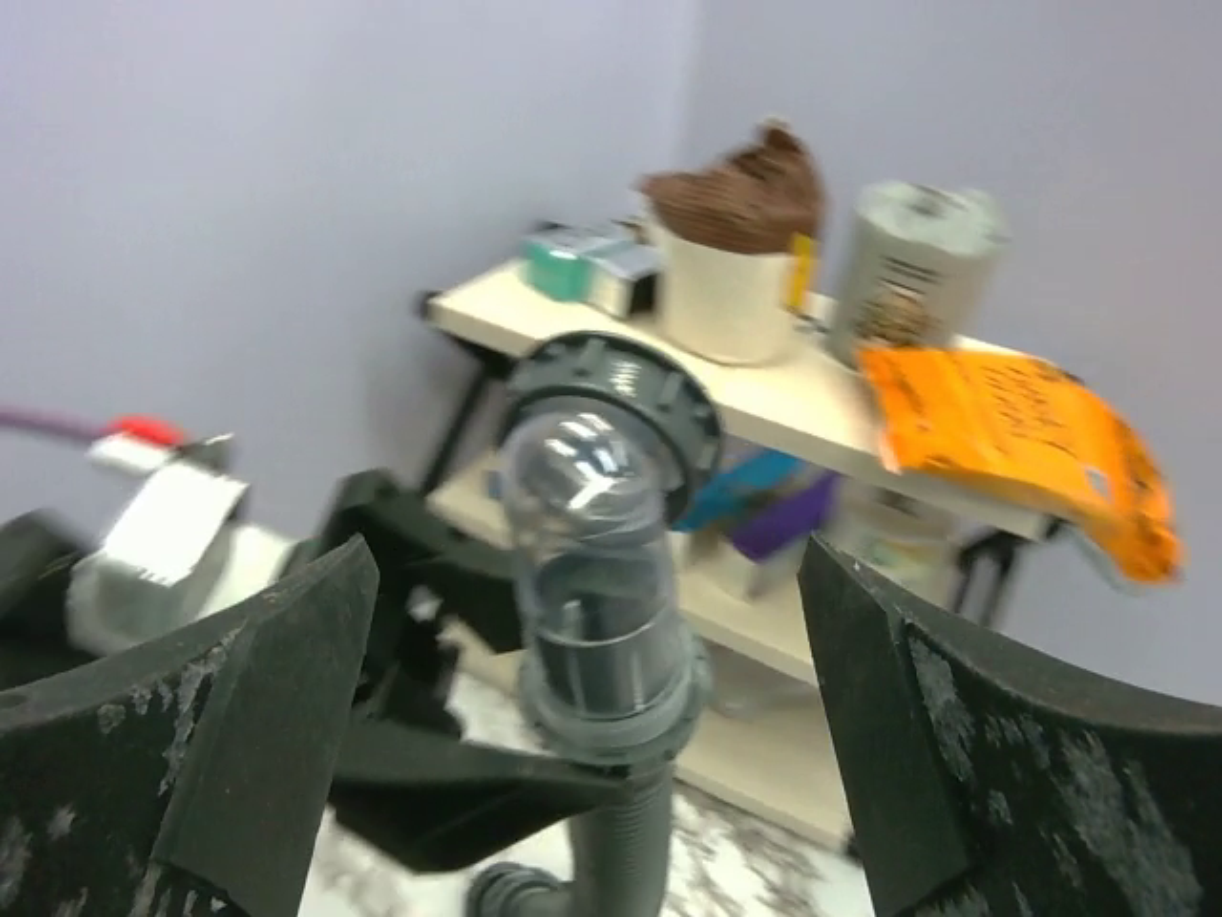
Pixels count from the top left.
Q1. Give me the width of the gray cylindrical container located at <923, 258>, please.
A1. around 9.7 cm

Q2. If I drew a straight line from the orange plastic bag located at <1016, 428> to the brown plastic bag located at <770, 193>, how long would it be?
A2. around 22.4 cm

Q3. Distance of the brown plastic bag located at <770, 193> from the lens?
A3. around 51.0 cm

